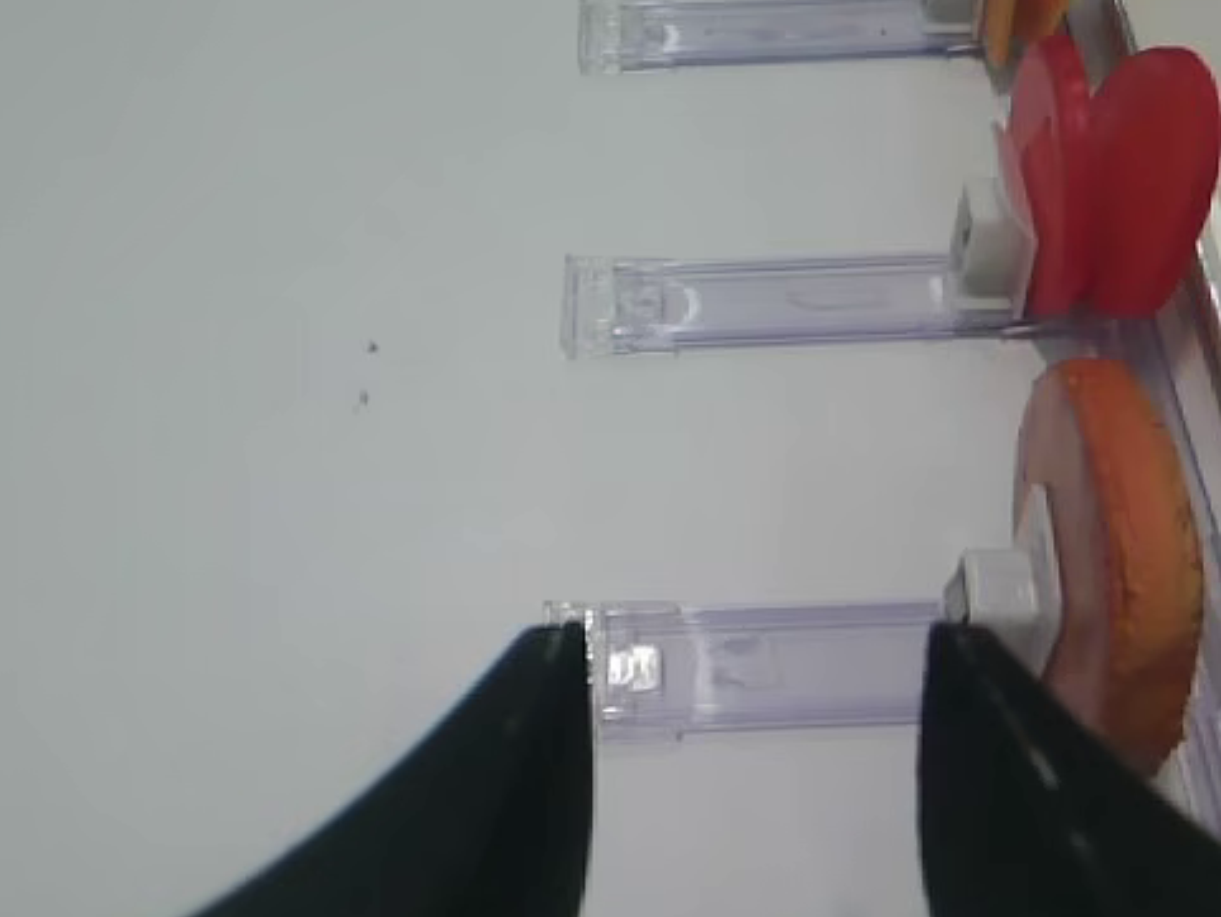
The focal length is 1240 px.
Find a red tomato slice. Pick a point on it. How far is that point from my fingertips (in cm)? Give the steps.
Where the fingertips would meet: at (758, 670), depth: about 12.1 cm
Red tomato slice: at (1158, 112), depth: about 33.2 cm
Forward = object depth - fingertip depth = 33.2 - 12.1 = 21.1 cm
Right of the fingertips: about 10.9 cm
Down from the fingertips: about -10.0 cm
Straight-line distance = sqrt(forward^2 + right^2 + down^2) = sqrt(21.1^2 + 10.9^2 + (-10.0)^2) = 25.8 cm
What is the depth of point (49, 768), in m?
0.321
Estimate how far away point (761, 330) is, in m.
0.399
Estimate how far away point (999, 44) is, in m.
0.454
